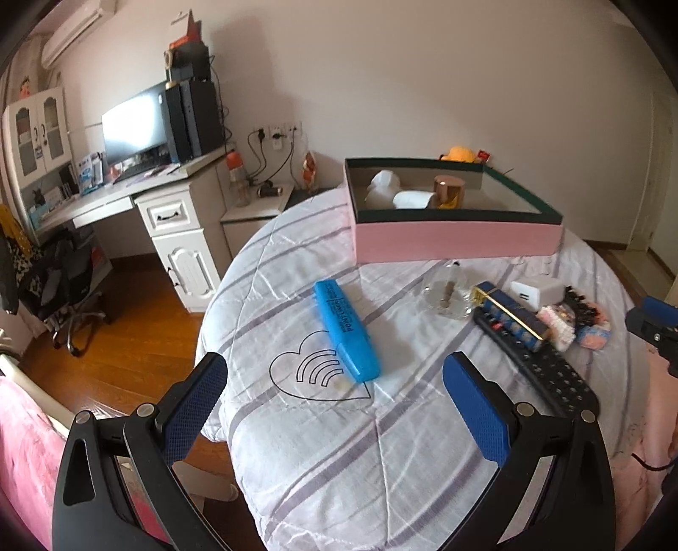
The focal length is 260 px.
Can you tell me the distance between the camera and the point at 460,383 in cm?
8.9

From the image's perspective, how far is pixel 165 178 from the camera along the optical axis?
77.2 cm

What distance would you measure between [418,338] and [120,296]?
6.382 ft

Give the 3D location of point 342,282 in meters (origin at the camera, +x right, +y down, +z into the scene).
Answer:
(0.009, 0.003, 0.244)

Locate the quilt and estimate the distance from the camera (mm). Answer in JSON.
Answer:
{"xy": [339, 466], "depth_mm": 117}

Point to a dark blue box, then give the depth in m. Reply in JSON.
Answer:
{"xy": [511, 316], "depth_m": 0.166}

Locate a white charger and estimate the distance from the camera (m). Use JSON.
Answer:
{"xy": [536, 293], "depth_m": 0.179}

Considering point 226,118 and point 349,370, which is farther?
point 226,118

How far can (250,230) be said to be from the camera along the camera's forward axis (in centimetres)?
111.1

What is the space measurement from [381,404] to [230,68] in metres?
1.488

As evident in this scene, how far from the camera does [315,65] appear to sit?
0.955 meters

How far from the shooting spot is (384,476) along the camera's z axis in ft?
0.361

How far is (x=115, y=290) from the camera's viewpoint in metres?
1.422

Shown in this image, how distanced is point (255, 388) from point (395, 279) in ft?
0.518

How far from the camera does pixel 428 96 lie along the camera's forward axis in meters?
1.033

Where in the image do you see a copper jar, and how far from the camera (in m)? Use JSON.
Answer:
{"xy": [449, 191], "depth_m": 0.316}

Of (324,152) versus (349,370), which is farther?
(324,152)

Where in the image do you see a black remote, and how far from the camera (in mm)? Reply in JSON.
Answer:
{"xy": [547, 369], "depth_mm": 134}

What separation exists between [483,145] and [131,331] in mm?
2244

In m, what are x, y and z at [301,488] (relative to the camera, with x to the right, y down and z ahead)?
(-0.017, 0.116, 0.109)

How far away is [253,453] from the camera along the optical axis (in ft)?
0.423

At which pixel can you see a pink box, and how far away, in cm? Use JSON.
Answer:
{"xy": [458, 237], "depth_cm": 25.2}
